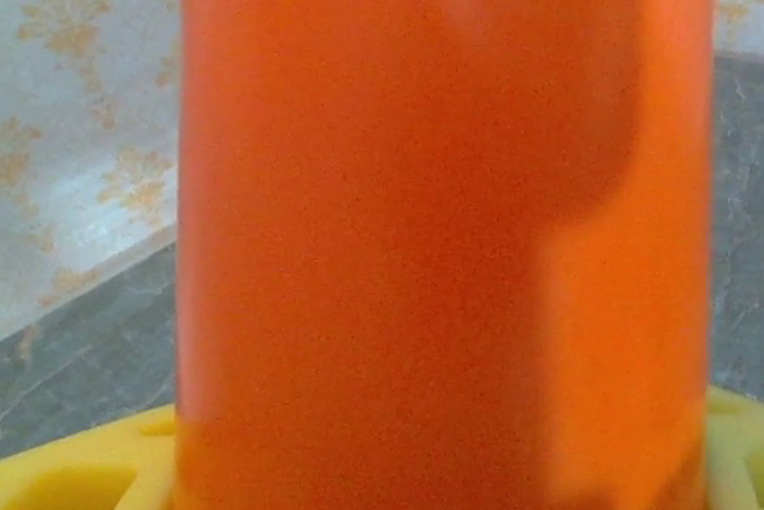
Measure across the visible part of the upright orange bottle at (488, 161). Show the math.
Real size ≈ 4.6 cm
Edge pixels: (181, 159), (710, 164)
Size in pixels = √((710 - 181)² + (164 - 159)²) = 529 px
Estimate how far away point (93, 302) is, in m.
0.438
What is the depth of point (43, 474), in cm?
6.6
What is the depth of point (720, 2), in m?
0.656
